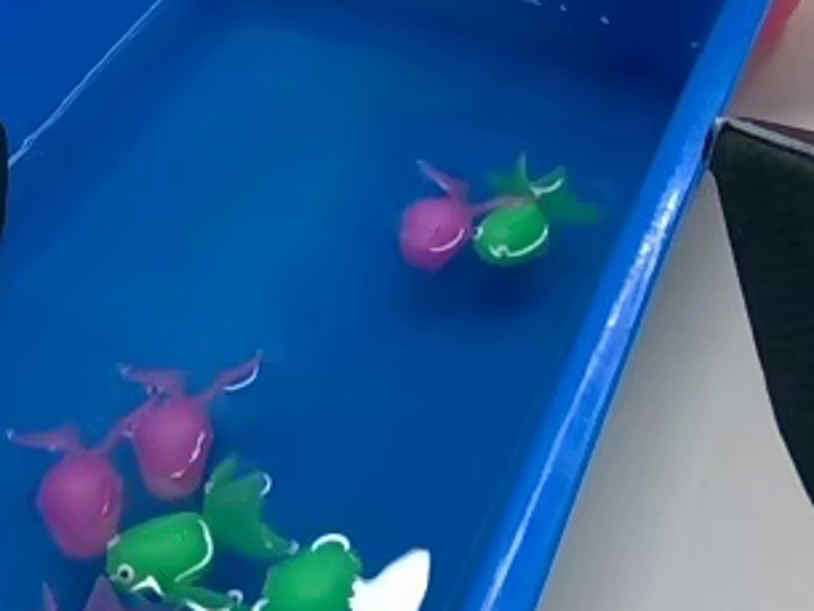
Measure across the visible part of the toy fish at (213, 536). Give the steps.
Physical span ≈ 3.5 cm
Edge pixels: (170, 603), (254, 473)
Span in the image = √((254 - 170)² + (603 - 473)²) = 155 px
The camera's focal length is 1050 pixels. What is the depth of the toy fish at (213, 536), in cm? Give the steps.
Distance = focal length × physical span / span in the image = 1050 × 3.5 / 155 = 23.7 cm
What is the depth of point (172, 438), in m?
0.249
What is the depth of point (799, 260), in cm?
8.4
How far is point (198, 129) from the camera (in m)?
0.336
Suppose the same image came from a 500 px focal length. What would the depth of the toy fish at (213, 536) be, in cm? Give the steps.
Distance = focal length × physical span / span in the image = 500 × 3.5 / 155 = 11.3 cm
